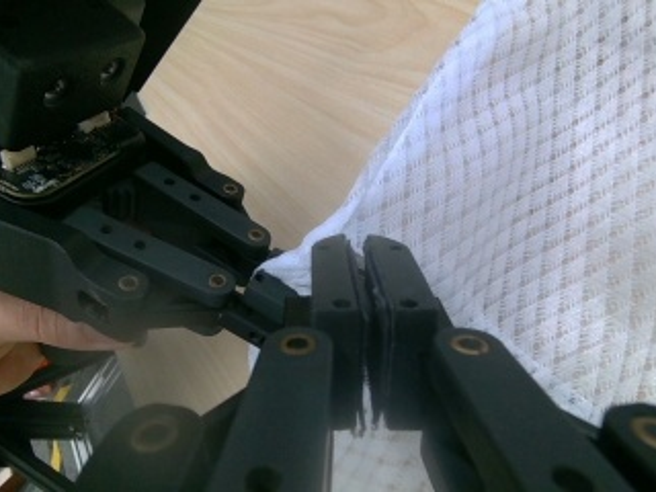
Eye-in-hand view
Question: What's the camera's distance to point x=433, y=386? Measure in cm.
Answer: 8.8

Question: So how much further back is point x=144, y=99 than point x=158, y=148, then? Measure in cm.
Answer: 26.9

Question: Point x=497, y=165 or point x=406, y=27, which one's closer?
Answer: point x=497, y=165

